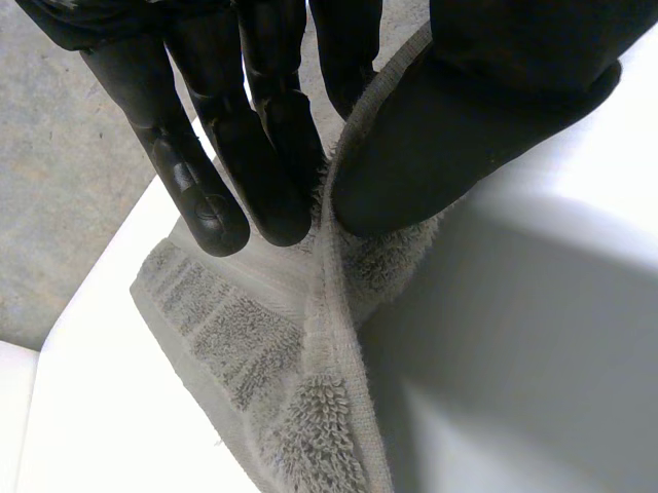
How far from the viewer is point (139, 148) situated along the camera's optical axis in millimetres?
663

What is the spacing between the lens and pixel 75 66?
1.940ft

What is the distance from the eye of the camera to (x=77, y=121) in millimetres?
611

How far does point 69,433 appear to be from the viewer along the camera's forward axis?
0.406 metres

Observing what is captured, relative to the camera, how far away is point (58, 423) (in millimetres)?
442

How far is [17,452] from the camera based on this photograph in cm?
45.9

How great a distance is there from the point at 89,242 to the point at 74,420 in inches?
13.46

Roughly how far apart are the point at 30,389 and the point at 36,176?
312mm

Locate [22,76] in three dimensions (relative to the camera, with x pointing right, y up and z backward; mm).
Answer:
(-434, 245, -565)

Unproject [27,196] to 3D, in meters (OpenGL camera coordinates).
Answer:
(-0.459, 0.081, -0.606)

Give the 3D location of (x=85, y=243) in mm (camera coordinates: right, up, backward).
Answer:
(-404, 10, -664)

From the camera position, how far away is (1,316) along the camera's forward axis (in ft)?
2.076

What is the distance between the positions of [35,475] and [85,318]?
20.9 cm

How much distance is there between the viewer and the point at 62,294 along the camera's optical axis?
2.184ft

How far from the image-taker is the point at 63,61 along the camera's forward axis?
0.583 metres

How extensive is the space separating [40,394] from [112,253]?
0.219 m

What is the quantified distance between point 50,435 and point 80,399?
0.182 feet

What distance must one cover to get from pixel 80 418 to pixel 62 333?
263 millimetres
